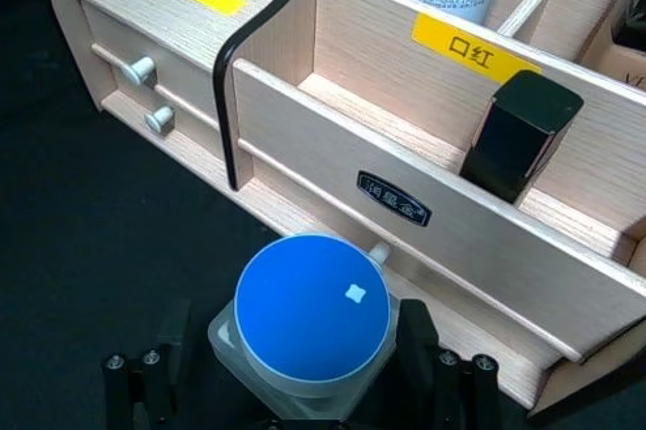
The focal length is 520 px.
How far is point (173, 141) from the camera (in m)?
0.288
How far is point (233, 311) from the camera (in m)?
0.195
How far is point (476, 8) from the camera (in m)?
0.205
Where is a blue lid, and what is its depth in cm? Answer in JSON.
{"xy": [310, 302], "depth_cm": 17.6}
